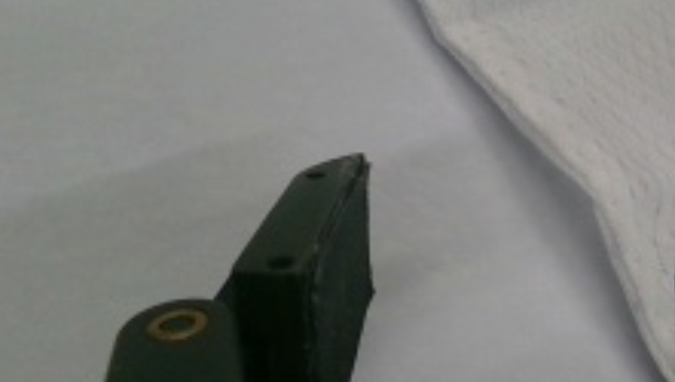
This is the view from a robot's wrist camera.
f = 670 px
**Who's farther from the camera here, point x=371, y=365 or point x=346, y=87?**
Point x=346, y=87.

**the depth at point x=578, y=270? Round it. Write numbers in words.**
Fifteen centimetres.

**Point x=618, y=328 is how far from the camera? Round it. Write numbers in words.**
Fourteen centimetres.

**Are the camera and point x=377, y=328 separated by more than 22 centimetres? Return a boolean.**
False

**Tell me if point x=655, y=270 is beyond 23 centimetres from the camera. Return a boolean.**
False

**What is the direct line distance between point x=578, y=270 and point x=377, y=328? Round it. Write numbers in words.**
Five centimetres.

**How far does the camera sit from point x=288, y=80? Round it. Write numbers in words.**
Fifteen centimetres.

